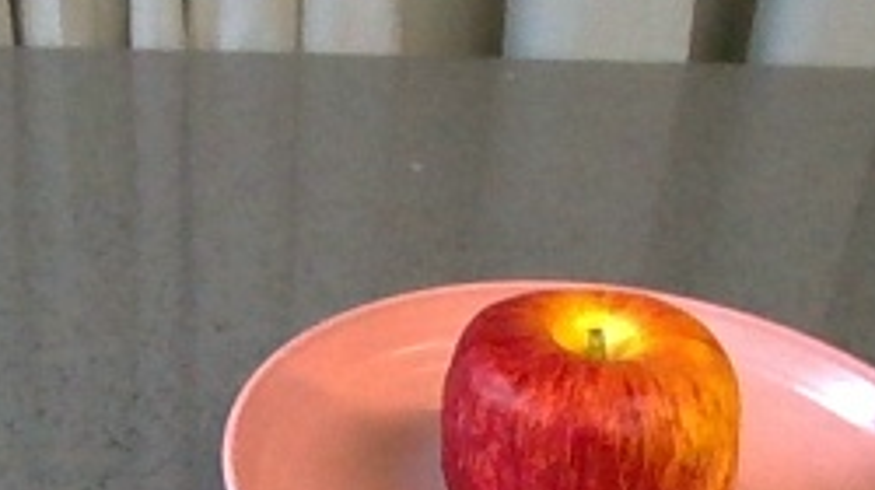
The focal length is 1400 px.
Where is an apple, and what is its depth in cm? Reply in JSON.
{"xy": [586, 393], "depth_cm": 30.4}
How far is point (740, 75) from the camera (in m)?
0.71
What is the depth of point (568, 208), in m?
0.56
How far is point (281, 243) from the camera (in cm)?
52.7
